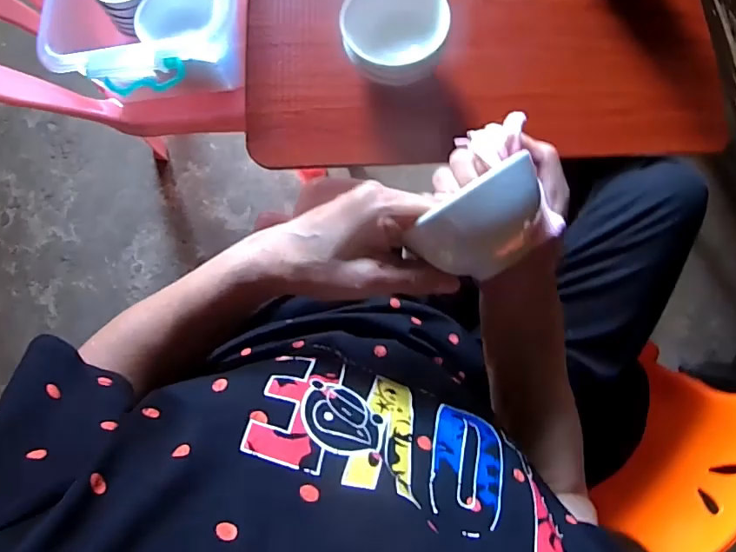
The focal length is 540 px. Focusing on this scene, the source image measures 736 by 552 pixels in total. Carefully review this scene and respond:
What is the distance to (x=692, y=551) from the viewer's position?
58.9 centimetres

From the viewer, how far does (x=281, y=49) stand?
1.755ft

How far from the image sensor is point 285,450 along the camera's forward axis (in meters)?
0.264

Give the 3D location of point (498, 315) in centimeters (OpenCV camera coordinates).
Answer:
(9.4, 3.1, 38.2)

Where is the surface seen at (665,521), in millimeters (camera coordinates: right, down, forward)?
(438, 396, 661)

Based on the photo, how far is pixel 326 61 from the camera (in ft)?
1.754

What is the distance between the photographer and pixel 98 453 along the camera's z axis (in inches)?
8.90

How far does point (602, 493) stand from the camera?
78.4 centimetres

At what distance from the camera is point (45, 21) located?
467mm

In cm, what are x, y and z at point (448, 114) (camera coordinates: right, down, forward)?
(8.3, -16.5, 52.9)

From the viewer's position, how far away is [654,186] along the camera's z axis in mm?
516

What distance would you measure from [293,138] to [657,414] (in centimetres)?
70.1

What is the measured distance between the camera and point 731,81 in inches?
23.36
